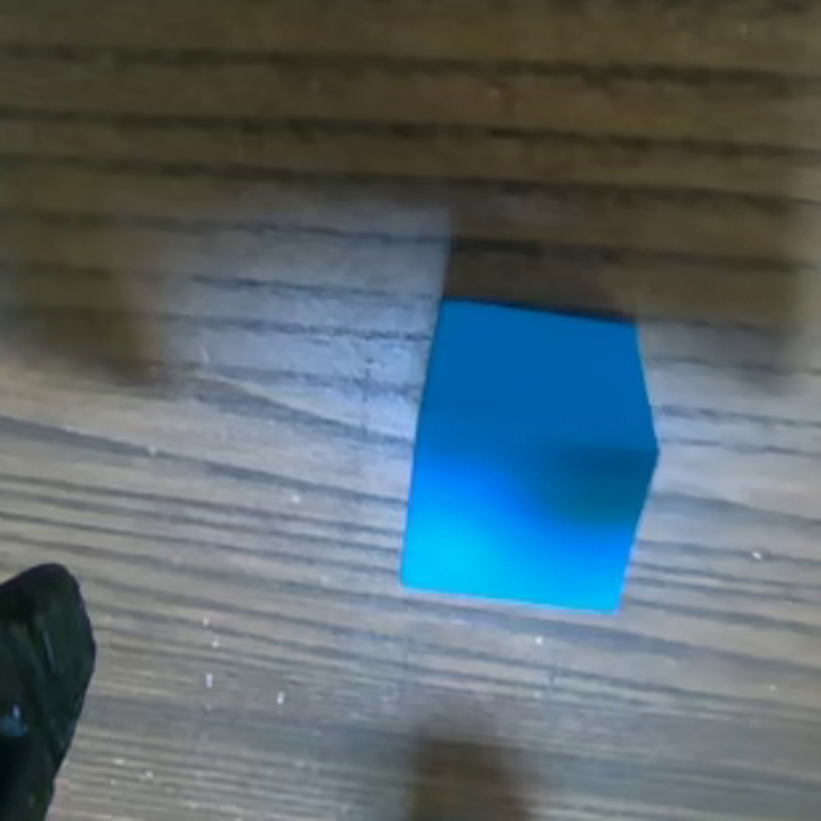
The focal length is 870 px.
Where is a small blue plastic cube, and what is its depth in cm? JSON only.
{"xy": [536, 438], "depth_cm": 9.2}
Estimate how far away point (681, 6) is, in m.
0.094
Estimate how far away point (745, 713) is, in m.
0.153
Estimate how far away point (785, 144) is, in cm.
10.2
